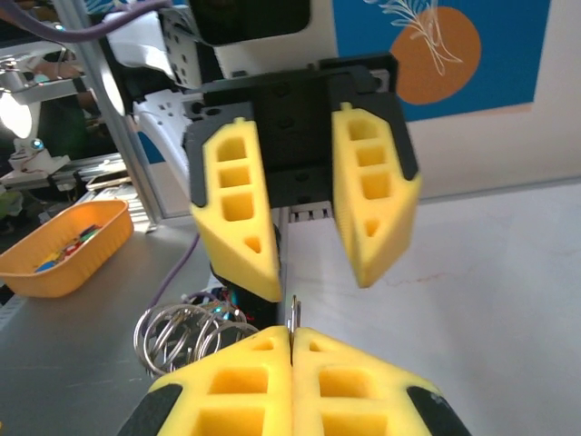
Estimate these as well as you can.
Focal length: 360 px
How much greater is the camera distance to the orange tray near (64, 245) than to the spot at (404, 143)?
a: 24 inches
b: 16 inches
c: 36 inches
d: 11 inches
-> a
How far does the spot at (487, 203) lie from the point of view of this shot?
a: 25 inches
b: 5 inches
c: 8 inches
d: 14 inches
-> a
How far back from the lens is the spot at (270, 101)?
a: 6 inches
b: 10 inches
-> a
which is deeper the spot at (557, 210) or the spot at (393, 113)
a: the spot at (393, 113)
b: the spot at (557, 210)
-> b
